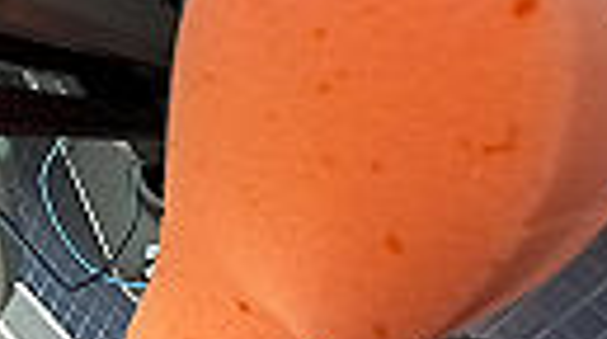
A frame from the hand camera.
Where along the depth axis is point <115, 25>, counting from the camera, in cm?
approximately 18.2 centimetres

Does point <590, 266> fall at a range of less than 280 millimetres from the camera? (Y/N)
N

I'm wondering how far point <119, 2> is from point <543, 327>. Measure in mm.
approximately 730 millimetres

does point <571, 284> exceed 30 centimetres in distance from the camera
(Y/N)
Y

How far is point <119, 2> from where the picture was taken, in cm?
approximately 18.5 centimetres

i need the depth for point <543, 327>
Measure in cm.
approximately 66.0 centimetres

